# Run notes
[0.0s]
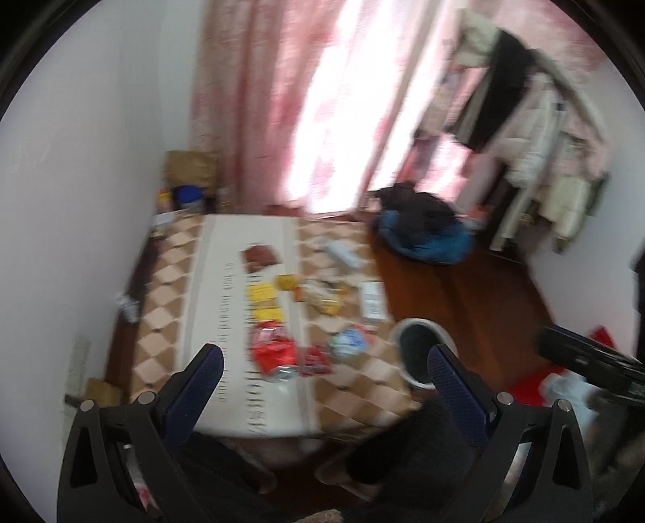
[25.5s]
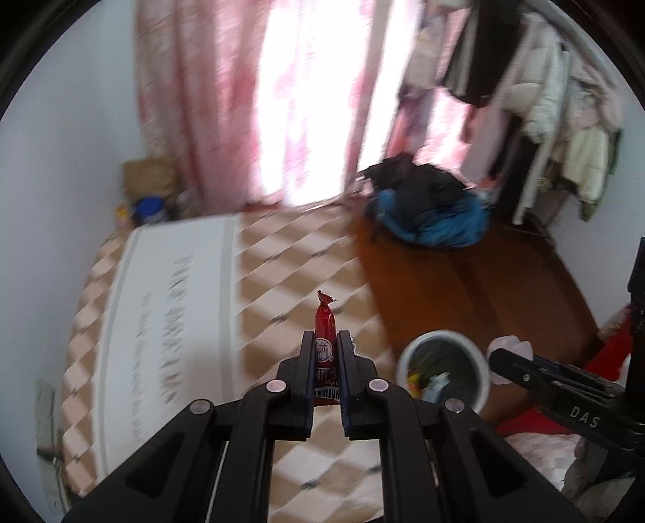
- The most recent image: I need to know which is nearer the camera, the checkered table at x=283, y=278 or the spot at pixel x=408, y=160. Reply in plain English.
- Of the checkered table at x=283, y=278 and the spot at pixel x=408, y=160, the one in front from the camera's view is the checkered table at x=283, y=278.
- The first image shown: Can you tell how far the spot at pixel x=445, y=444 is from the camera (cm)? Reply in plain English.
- From the lens, the spot at pixel x=445, y=444 is about 33.0 cm away.
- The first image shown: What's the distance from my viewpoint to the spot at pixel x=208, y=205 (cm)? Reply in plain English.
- From the lens, the spot at pixel x=208, y=205 is about 111.3 cm away.
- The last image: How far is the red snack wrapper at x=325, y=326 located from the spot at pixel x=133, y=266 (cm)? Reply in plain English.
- Measured in 3D, the distance from the red snack wrapper at x=325, y=326 to the spot at pixel x=133, y=266 is 44.2 cm.
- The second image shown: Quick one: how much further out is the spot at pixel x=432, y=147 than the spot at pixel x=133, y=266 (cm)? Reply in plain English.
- The extra depth of the spot at pixel x=432, y=147 over the spot at pixel x=133, y=266 is 75.0 cm.
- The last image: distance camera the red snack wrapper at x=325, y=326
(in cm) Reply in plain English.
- From the lens, the red snack wrapper at x=325, y=326 is about 11.8 cm away.
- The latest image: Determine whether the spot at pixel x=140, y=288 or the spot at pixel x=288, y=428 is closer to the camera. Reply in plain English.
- Looking at the spot at pixel x=140, y=288 and the spot at pixel x=288, y=428, what sits nearer the lens is the spot at pixel x=288, y=428.
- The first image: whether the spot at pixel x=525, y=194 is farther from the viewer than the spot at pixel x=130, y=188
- Yes.
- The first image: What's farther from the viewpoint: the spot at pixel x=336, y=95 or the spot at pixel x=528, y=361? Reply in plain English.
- Of the spot at pixel x=336, y=95 and the spot at pixel x=528, y=361, the more distant from the viewpoint is the spot at pixel x=528, y=361.
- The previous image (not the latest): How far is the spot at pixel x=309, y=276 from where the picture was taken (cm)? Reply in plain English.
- The spot at pixel x=309, y=276 sits 56.9 cm from the camera.
